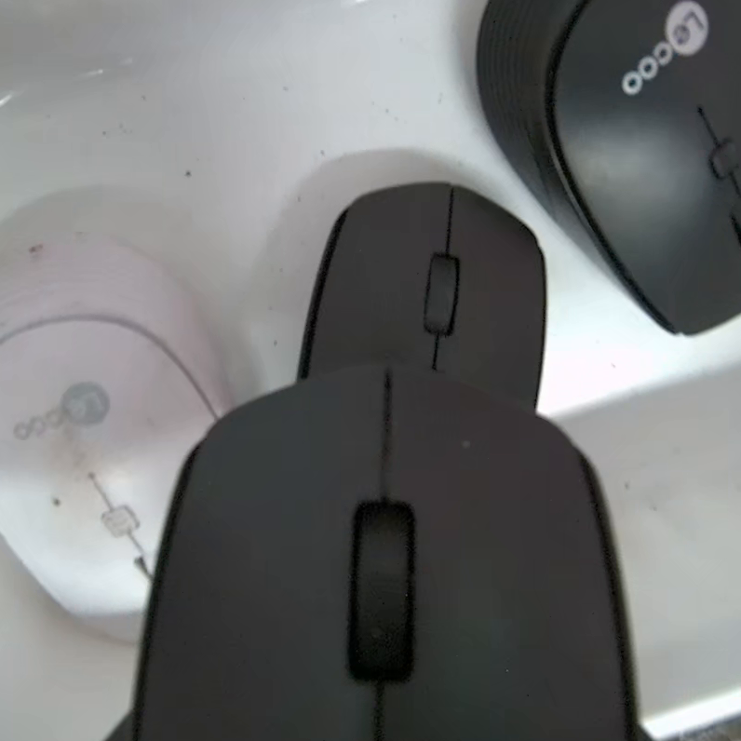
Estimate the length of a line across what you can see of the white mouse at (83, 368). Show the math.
Real span ~ 6.6 cm
Endpoints: (13, 550), (130, 249)
Span in the image = sqrt((130 - 13)**2 + (550 - 249)**2) = 323 px
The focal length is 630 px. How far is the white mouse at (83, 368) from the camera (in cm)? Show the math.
Depth = focal length * real span / span in the image = 630 * 6.6 / 323 = 12.9 cm
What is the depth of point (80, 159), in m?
0.145
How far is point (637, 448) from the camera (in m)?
0.180
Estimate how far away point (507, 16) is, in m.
0.132
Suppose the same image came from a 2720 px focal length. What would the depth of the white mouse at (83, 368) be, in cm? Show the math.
Depth = focal length * real span / span in the image = 2720 * 6.6 / 323 = 55.6 cm
